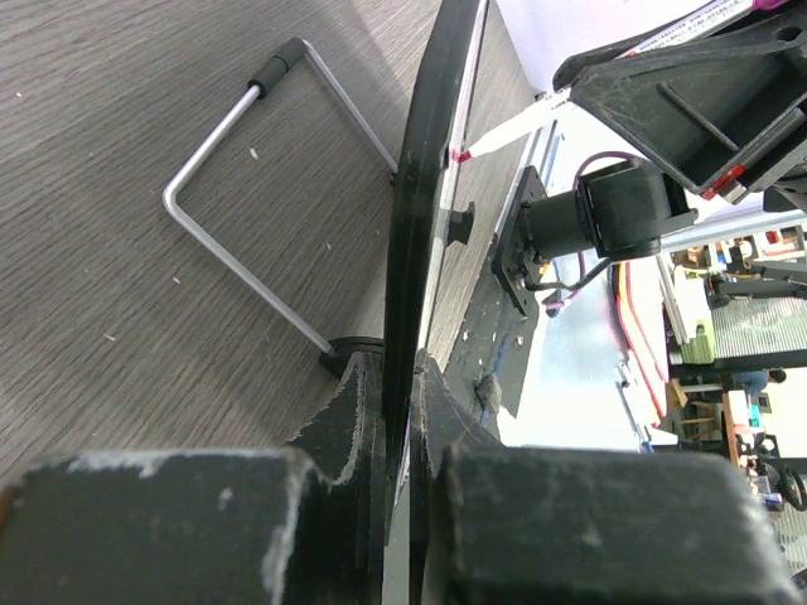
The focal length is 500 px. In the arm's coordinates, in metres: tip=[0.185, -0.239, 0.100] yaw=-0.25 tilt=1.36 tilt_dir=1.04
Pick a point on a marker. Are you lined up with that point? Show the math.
Marker: pixel (713, 24)
Spot straight below the gripper: (218, 397)
Offset right in the image ≈ 0.082 m
Offset up in the image ≈ 0.141 m
Image right, in the arm's axes = (cos(yaw), sin(yaw)) = (cos(-0.25), sin(-0.25)) = (0.969, -0.247)
Image up, in the arm's axes = (-sin(yaw), cos(yaw)) = (0.247, 0.969)
Move = offset right * image right + offset up * image up = 0.082 * (0.969, -0.247) + 0.141 * (0.247, 0.969) = (0.114, 0.116) m
New position = tip + move = (0.185, -0.239) + (0.114, 0.116) = (0.299, -0.123) m
Distance to move = sqrt(0.114^2 + 0.116^2) = 0.163 m
Lined up (within 0.02 m)? 0.163 >= 0.02, so no
